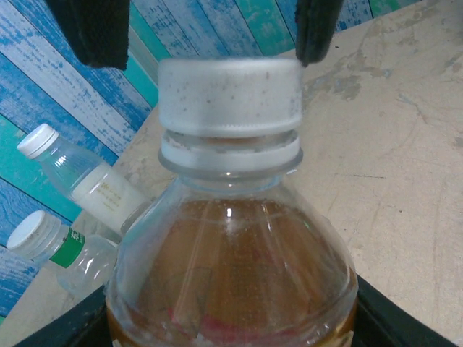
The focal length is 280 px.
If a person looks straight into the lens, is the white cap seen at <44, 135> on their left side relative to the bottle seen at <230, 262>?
No.
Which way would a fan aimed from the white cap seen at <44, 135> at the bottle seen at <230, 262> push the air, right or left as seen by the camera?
Right.
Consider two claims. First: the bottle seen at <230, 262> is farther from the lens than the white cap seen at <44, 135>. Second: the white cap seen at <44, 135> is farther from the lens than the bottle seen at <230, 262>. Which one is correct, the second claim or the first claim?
The second claim.
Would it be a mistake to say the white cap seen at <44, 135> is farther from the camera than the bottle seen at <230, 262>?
No.
